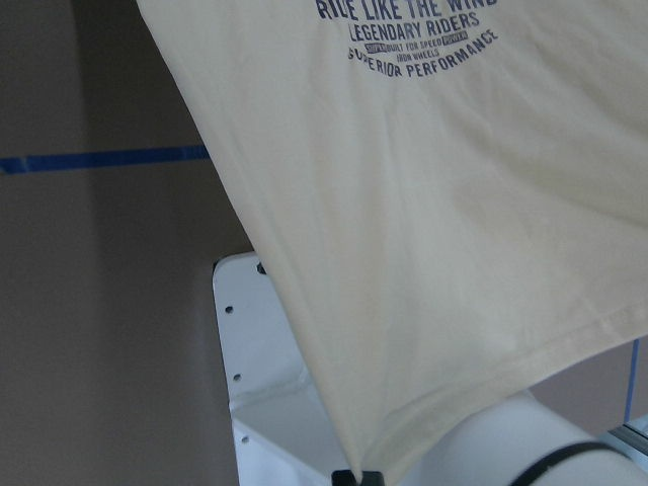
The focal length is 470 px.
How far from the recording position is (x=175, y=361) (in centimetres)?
36.1

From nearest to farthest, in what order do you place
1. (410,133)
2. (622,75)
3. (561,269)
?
(410,133), (561,269), (622,75)

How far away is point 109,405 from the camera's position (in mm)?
349

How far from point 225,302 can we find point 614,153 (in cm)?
31.7

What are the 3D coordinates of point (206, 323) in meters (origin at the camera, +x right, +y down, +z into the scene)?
(-0.092, 0.060, 0.364)

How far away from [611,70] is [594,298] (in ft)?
0.58

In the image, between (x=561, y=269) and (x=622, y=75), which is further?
(x=622, y=75)

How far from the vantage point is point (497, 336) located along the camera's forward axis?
0.27 meters

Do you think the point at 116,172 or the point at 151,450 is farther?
the point at 151,450

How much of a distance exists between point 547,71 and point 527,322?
7.49 inches

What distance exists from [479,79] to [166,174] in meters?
0.23

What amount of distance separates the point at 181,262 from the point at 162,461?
0.16 meters

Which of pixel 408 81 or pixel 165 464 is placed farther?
pixel 165 464

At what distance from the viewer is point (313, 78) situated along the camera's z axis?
10.78 inches

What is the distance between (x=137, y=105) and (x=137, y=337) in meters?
0.17

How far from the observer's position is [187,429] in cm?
37.8

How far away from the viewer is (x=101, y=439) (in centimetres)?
35.2

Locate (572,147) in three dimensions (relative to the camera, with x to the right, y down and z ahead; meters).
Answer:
(0.184, -0.073, 0.349)

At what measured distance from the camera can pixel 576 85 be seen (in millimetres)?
355

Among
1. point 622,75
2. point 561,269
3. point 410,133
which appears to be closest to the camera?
point 410,133

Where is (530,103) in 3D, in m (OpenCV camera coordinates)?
(0.149, -0.103, 0.340)

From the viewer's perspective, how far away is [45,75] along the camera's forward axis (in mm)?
292

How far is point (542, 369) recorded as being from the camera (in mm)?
267
